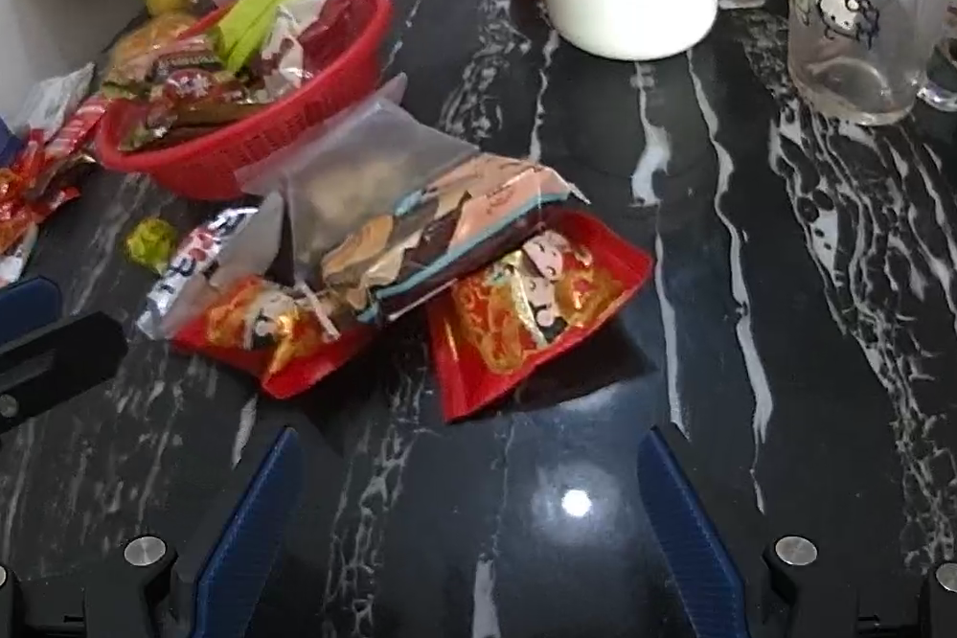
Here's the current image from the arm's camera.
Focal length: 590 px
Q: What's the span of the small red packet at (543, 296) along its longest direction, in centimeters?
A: 7.7
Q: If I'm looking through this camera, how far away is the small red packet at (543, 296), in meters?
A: 0.188
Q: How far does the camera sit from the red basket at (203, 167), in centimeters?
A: 24.1
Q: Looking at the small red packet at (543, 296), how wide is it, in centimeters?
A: 3.8
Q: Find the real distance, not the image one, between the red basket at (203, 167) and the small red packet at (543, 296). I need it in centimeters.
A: 16.1
